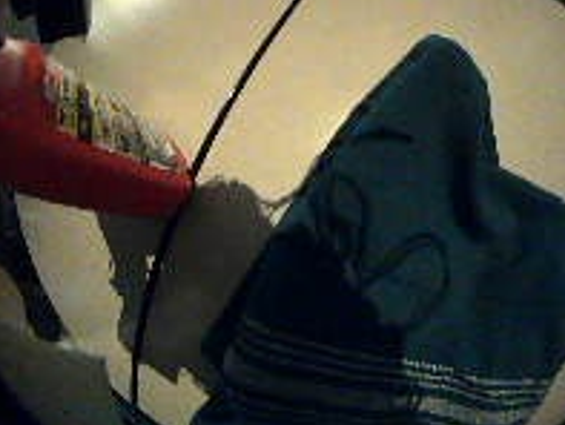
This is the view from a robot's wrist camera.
<question>Tell me how far into the scene the spot at pixel [239, 271] sits, measured from the camera. Measure in mm.</question>
<answer>158 mm</answer>
<question>Checking: how far is the spot at pixel [144, 271] from the spot at pixel [423, 245], in mm?</question>
<answer>213 mm</answer>
<question>What's the depth of the spot at pixel [423, 245] in this frame, in mm?</question>
<answer>119 mm</answer>
<question>Say the depth of the spot at pixel [296, 156]. Measure in mm.</question>
<answer>149 mm</answer>
<question>Looking at this photo, what's the depth of the spot at pixel [228, 21], in mm?</question>
<answer>169 mm</answer>
<question>Depth to the spot at pixel [259, 219], please. Measure in mm.</question>
<answer>154 mm</answer>
<question>Is the spot at pixel [506, 84] less than 60 mm from the camera? Write 1 for yes and 0 for no.</question>
<answer>0</answer>
